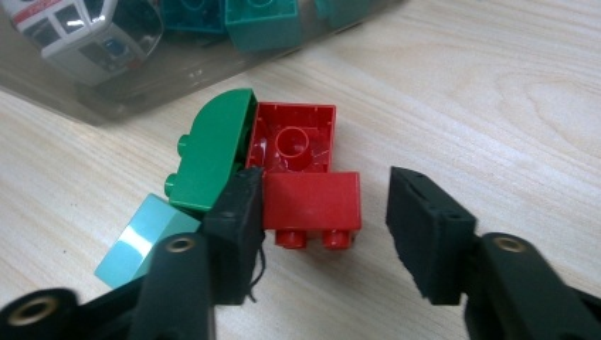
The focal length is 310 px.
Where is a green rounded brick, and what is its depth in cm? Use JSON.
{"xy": [213, 152], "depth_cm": 10.9}
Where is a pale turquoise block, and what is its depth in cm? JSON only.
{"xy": [145, 237], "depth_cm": 10.1}
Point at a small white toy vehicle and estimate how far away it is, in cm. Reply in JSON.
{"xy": [78, 31], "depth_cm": 12.6}
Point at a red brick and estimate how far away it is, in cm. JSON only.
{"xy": [312, 200], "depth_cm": 8.7}
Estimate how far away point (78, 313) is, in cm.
5.5
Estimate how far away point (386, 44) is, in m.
0.152
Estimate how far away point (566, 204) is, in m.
0.120
